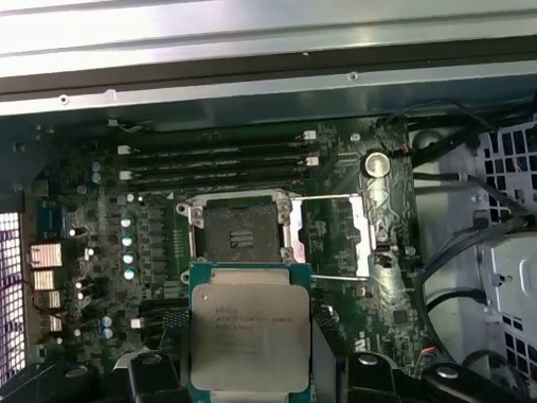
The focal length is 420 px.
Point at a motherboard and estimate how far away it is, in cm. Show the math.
Pixel: (137, 203)
Edges: (31, 247), (419, 245)
Size in pixels = sqrt((419 - 31)**2 + (247 - 245)**2) = 388 px
Real size ~ 30.2 cm
Depth = focal length * real size / size in pixels = 420 * 30.2 / 388 = 32.7 cm
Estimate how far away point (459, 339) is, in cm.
34.5
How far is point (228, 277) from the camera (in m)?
0.154
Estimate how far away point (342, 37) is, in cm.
37.2
